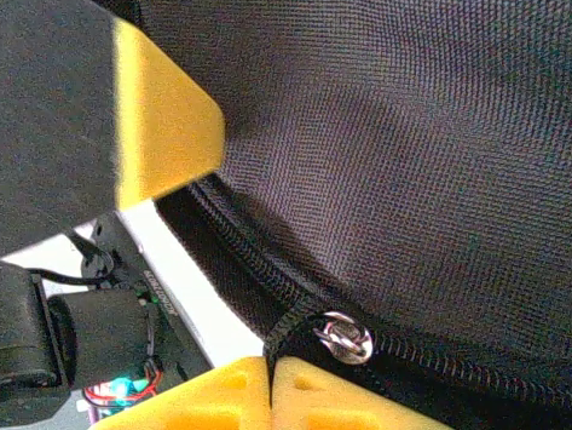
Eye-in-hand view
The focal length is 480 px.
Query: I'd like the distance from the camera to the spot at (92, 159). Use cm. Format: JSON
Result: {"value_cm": 8.2}
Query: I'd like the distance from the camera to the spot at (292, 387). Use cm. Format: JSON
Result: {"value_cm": 7.9}
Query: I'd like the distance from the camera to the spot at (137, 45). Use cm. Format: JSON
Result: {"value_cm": 8.5}
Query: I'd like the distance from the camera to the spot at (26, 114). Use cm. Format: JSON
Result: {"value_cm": 7.4}
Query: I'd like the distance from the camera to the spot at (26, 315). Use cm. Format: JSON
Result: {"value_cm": 24.8}
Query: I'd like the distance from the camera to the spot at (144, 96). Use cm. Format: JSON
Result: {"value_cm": 8.7}
